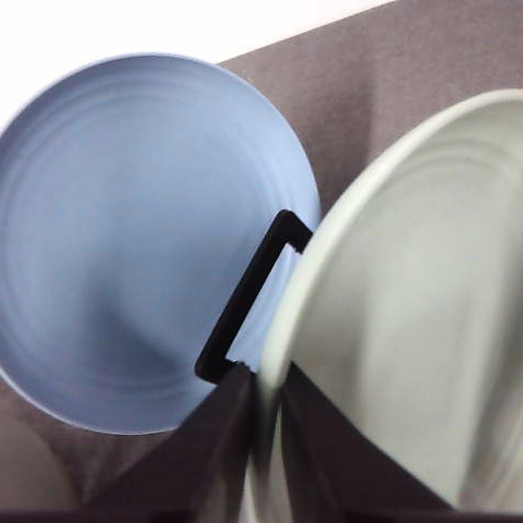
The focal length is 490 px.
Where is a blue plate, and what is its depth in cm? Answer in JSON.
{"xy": [125, 198], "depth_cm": 26.9}
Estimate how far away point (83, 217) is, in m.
0.256
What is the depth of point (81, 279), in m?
0.261
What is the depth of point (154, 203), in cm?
27.8
